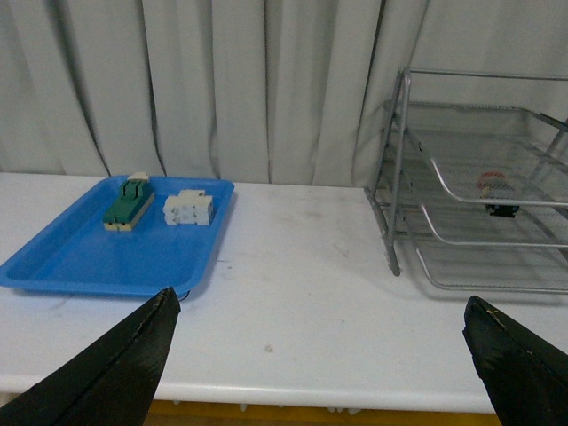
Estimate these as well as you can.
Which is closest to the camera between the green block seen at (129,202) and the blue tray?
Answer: blue tray
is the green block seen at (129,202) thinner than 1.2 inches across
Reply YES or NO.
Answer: NO
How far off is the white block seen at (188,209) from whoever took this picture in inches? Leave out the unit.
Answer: 23.2
